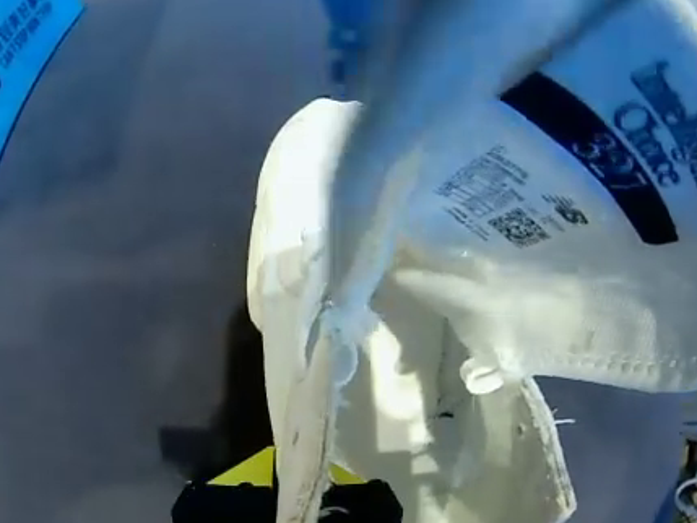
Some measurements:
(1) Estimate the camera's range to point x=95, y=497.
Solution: 11.6 cm from the camera.
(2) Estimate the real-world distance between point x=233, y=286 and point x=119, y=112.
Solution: It's about 17.9 cm.
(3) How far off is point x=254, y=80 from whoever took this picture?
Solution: Around 23.2 cm.
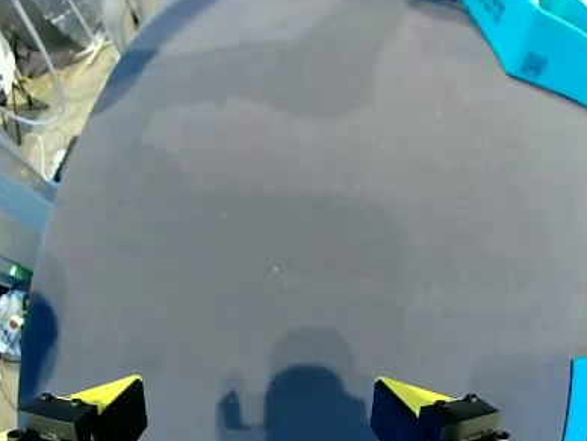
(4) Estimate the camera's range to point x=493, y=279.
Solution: 26.6 cm from the camera.
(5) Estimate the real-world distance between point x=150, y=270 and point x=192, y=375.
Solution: It's about 11.3 cm.
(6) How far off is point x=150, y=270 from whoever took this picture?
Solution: Around 29.2 cm.
